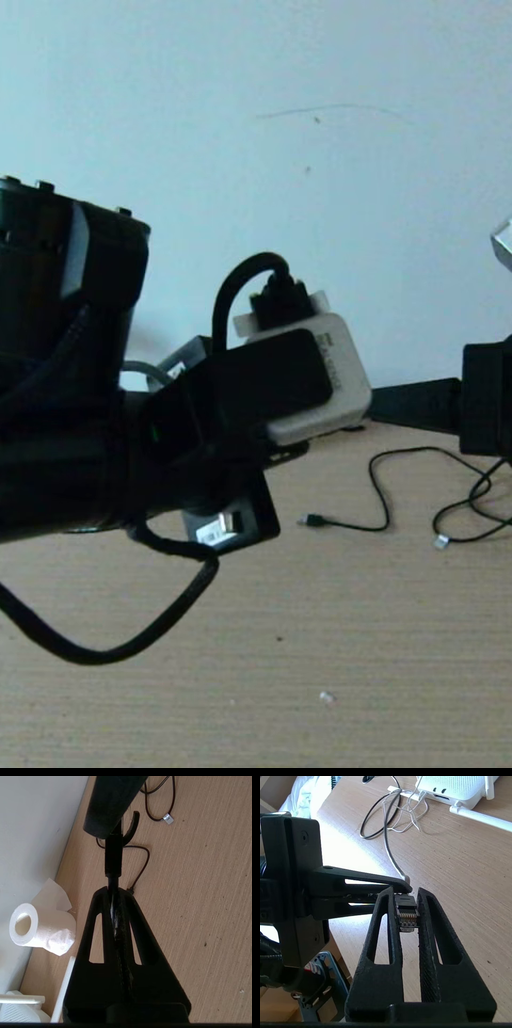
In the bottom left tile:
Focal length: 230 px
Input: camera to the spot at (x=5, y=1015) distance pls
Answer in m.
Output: 0.421
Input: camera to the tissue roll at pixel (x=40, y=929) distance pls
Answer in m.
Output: 0.353
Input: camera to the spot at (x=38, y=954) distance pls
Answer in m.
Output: 0.462
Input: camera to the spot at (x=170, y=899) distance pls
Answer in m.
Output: 0.353
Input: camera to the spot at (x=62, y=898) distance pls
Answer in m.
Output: 0.438
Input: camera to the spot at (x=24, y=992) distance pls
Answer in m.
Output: 0.461
